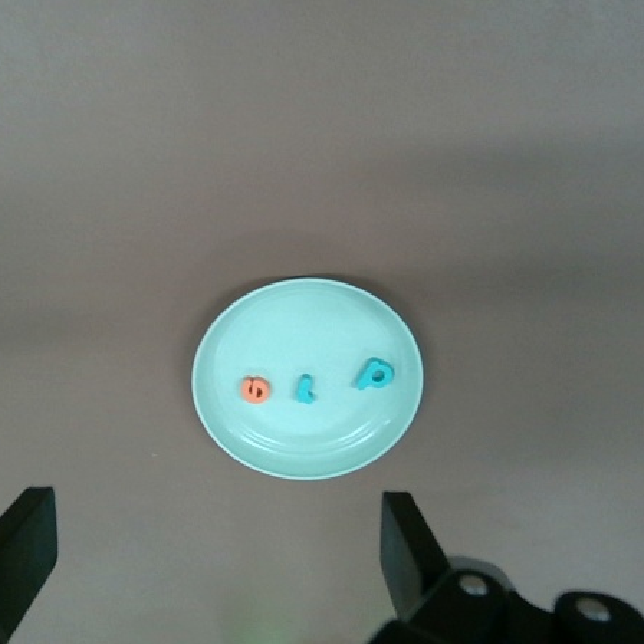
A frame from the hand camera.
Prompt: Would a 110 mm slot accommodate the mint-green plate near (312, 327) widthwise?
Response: nope

